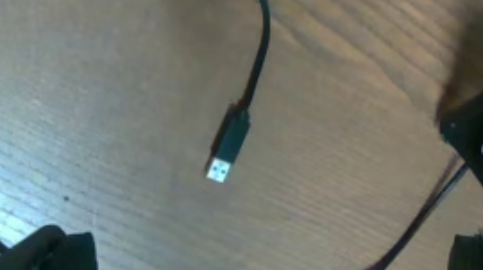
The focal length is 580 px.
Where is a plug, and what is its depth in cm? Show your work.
Position in the image: (237, 124)
Edges: (213, 179), (242, 107)
Size in the image = √((242 - 213)² + (179 - 107)²) = 78 px
Real size ≈ 4.6 cm
Depth = focal length · real size / size in the image = 580 · 4.6 / 78 = 34.2 cm
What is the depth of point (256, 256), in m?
0.36
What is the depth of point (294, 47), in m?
0.37
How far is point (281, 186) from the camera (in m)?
0.36
